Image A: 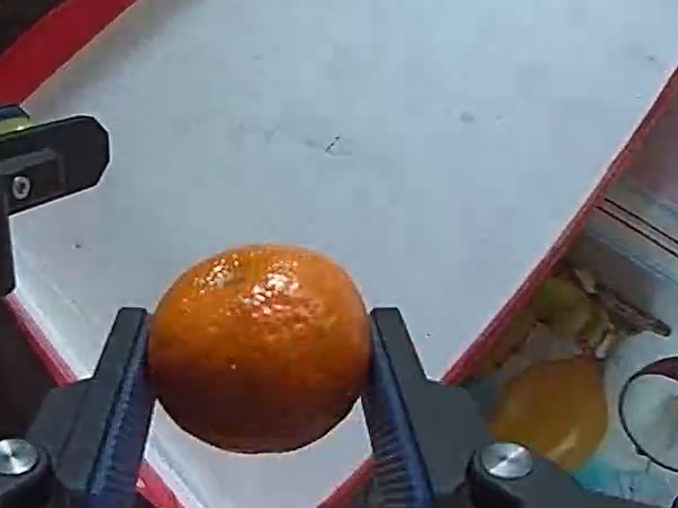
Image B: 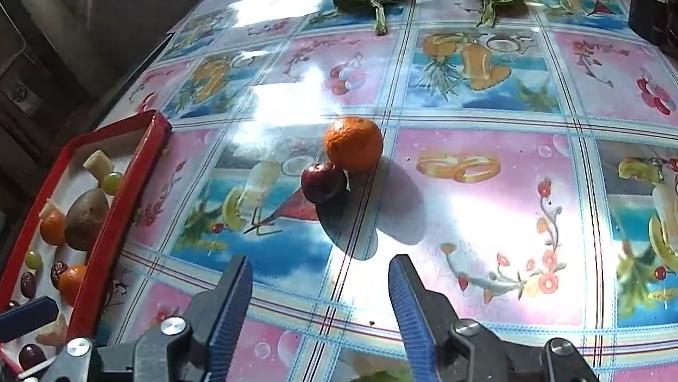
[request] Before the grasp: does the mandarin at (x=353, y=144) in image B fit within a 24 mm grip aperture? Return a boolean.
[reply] False
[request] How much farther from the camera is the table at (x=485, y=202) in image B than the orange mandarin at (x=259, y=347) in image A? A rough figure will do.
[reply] 74 mm
